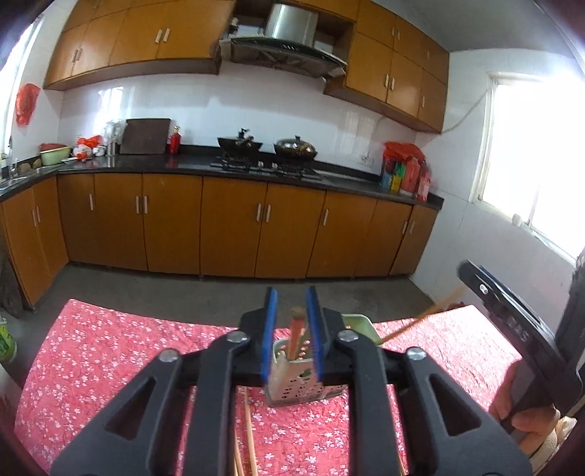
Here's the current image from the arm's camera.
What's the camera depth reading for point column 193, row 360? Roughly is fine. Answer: 7 cm
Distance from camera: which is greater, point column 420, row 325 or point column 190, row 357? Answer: point column 420, row 325
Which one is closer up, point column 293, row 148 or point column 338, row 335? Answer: point column 338, row 335
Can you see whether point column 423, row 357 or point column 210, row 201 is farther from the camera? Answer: point column 210, row 201
